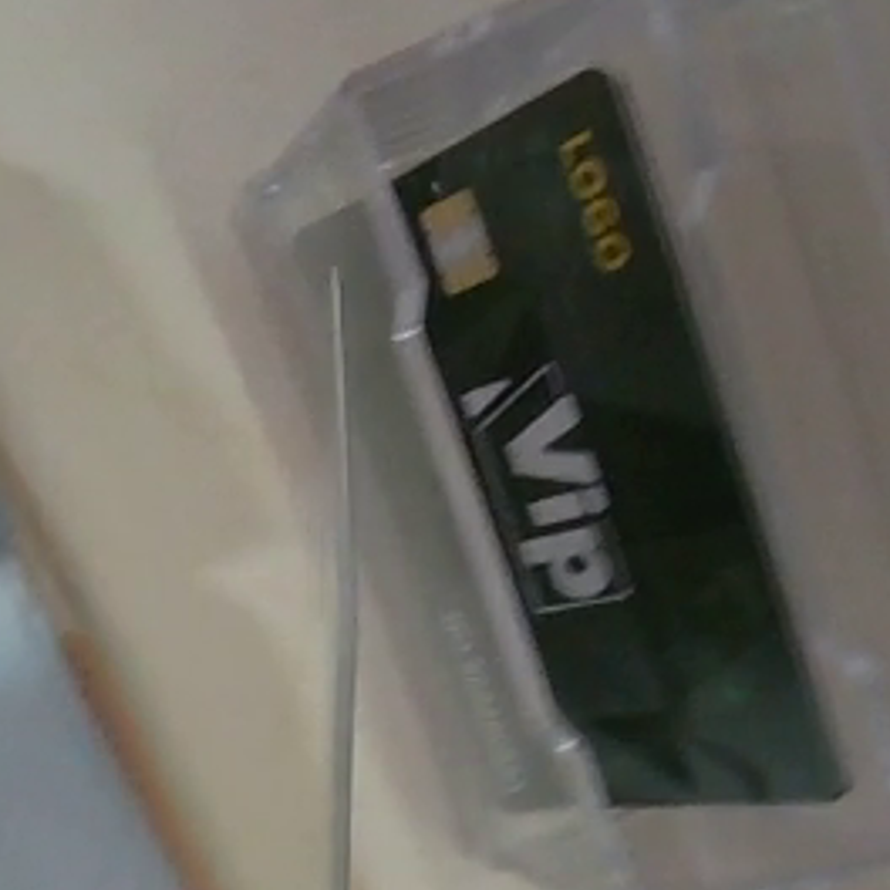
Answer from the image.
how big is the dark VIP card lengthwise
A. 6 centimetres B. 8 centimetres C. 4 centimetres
B
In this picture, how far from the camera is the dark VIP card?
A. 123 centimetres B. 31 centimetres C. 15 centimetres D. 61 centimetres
C
